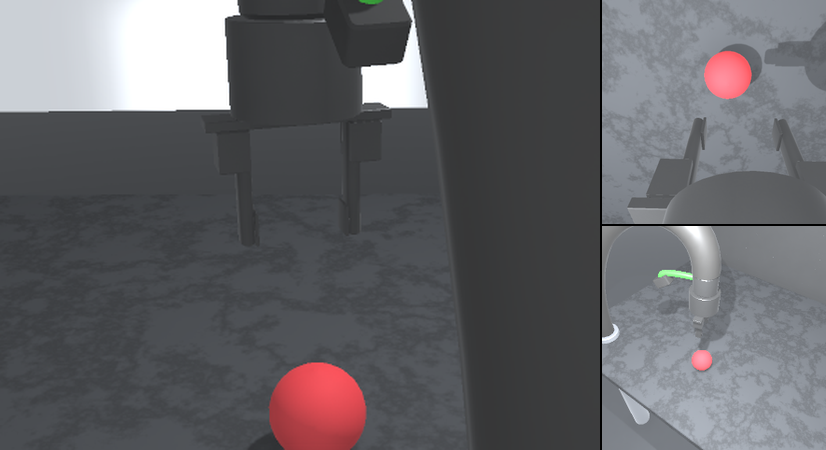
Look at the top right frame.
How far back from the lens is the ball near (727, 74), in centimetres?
I'd say 24.2 centimetres.
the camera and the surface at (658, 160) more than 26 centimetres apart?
Yes
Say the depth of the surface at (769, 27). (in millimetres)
I'd estimate 268 millimetres.
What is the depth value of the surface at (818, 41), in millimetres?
Its depth is about 273 millimetres.
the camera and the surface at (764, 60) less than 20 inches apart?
Yes
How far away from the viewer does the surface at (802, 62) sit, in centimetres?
The depth is 29.0 centimetres.
